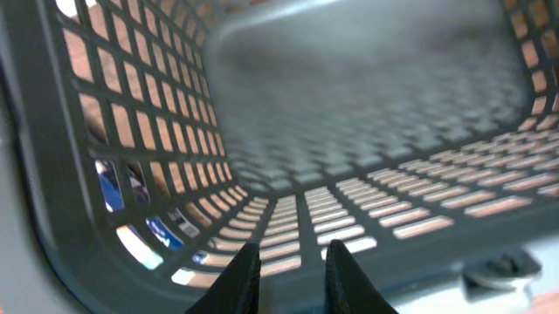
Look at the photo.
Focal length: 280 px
Input: At what distance from the camera does the spot at (48, 102) appear, in centimeters?
Output: About 11.9 cm
Input: Going by depth from the camera, is the spot at (505, 263) the nearer one relative to the spot at (349, 20)? True or false?
Output: True
Input: quick q: the spot at (222, 55) farther from cam than the spot at (65, 238)? True or false?
Output: True
Input: Quick one: depth of the spot at (265, 17), in centimeters?
Output: About 34.4 cm
